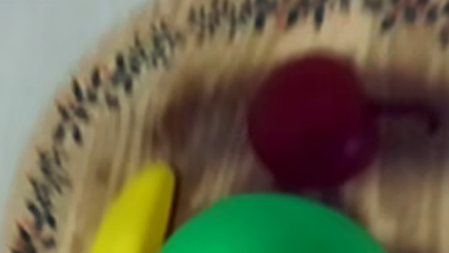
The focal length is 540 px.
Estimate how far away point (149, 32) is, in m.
0.238
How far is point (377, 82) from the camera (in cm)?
21.6
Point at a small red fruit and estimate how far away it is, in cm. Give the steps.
Pixel: (312, 122)
Edges: (301, 59), (365, 168)
Apparent size = √((365 - 301)² + (168 - 59)²) = 126 px
Real size ≈ 4.5 cm
Depth = focal length · real size / apparent size = 540 · 4.5 / 126 = 19.3 cm
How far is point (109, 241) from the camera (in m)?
0.205
